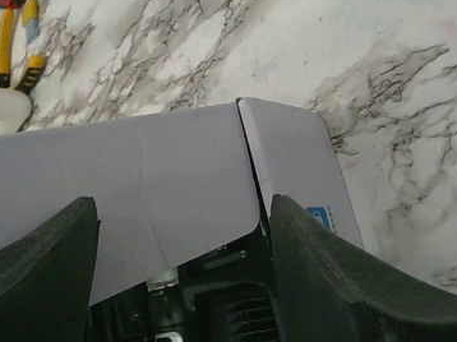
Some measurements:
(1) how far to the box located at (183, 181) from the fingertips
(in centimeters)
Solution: It measures 3.4 centimeters.
